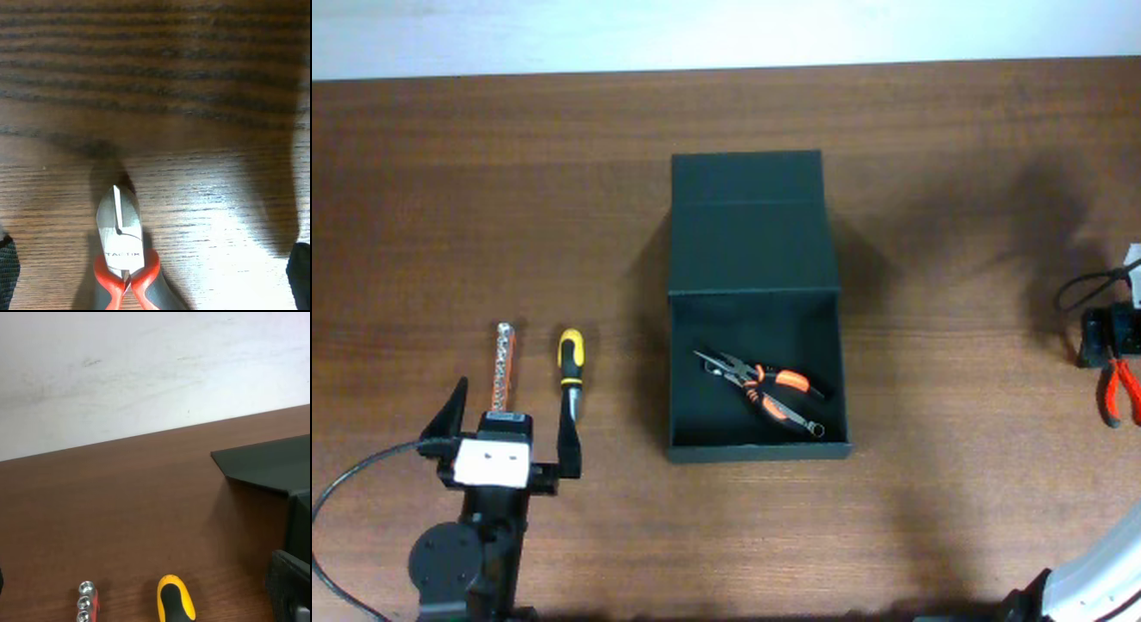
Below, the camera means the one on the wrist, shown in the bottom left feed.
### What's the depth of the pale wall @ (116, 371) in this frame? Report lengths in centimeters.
It's about 56 cm away.

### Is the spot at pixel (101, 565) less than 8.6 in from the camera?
Nope

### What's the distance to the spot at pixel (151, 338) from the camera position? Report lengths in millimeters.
I'd say 541 mm.

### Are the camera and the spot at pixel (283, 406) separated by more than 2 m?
Nope

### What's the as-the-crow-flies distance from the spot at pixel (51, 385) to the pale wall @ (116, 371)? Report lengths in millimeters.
Looks like 136 mm.

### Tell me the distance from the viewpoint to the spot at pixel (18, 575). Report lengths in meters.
That's 0.32 m.

